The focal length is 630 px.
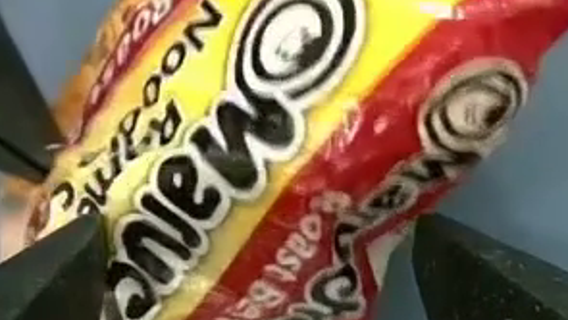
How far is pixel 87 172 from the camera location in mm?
121

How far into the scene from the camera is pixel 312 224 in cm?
9.4

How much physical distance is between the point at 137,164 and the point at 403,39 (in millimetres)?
50

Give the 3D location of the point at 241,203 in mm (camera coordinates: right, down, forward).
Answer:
(-7, 6, 95)

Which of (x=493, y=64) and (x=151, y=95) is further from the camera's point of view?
(x=151, y=95)

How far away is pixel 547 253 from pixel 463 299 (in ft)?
0.095

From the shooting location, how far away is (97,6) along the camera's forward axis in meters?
0.214

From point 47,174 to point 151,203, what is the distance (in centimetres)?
6.8

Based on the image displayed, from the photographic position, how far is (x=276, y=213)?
94 millimetres

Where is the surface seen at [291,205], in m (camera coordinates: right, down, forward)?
(0.001, 0.007, 0.093)

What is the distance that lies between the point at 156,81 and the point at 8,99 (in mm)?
59

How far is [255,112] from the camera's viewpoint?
0.313 feet

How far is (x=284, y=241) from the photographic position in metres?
0.096

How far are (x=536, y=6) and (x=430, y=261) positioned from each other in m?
0.043

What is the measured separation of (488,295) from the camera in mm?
88

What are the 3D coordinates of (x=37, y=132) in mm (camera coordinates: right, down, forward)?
(-63, -7, 156)

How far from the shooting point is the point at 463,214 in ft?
0.411

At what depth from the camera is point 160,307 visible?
0.104 meters
